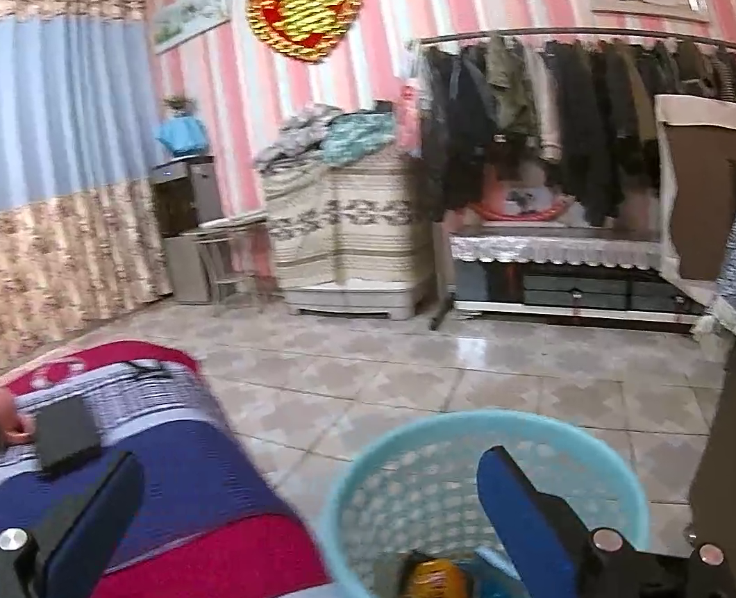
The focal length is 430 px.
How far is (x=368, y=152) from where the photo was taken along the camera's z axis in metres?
1.881

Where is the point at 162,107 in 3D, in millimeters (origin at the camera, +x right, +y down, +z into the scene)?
(-1535, -1527, 2813)

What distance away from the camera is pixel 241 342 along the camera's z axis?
6.715 ft

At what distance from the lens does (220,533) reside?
0.848 ft

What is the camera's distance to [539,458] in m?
0.365

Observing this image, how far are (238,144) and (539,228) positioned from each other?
6.510 ft

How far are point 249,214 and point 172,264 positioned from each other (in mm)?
729

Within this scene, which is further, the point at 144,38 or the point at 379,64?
the point at 144,38

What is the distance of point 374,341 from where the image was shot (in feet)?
6.217

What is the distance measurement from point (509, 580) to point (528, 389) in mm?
1078

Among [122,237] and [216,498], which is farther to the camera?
[122,237]

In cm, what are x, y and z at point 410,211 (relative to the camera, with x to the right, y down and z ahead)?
(20.3, -41.3, 199.9)

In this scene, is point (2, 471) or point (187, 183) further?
point (187, 183)

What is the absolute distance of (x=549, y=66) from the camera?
1.491m

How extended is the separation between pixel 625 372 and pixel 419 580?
4.510 feet

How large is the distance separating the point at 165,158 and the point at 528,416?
124.93 inches

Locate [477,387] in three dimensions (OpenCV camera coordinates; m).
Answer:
(0.382, 0.296, 1.426)

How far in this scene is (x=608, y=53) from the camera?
137.0 centimetres

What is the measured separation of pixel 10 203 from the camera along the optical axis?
1.864 metres

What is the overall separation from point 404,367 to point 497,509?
5.094 ft

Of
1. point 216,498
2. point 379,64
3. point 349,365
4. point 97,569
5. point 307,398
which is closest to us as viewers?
point 97,569

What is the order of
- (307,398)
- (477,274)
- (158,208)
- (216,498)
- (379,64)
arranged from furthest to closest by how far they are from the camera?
(158,208)
(379,64)
(477,274)
(307,398)
(216,498)

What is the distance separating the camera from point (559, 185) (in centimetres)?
197.7
